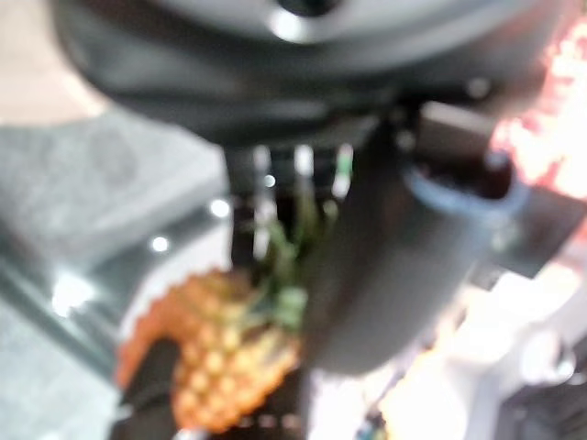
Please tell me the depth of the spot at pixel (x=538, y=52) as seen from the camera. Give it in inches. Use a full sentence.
The estimated depth of the spot at pixel (x=538, y=52) from the camera is 1.5 in.

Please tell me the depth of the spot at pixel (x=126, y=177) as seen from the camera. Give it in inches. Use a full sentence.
The estimated depth of the spot at pixel (x=126, y=177) from the camera is 20.6 in.

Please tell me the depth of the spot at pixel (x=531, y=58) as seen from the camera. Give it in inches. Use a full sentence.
The estimated depth of the spot at pixel (x=531, y=58) from the camera is 1.6 in.

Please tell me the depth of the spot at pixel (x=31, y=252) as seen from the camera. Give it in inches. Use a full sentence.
The estimated depth of the spot at pixel (x=31, y=252) from the camera is 7.7 in.

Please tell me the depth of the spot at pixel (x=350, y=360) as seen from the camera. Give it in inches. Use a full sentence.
The estimated depth of the spot at pixel (x=350, y=360) from the camera is 3.5 in.

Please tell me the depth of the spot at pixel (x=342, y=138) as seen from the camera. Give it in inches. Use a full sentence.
The estimated depth of the spot at pixel (x=342, y=138) from the camera is 2.4 in.

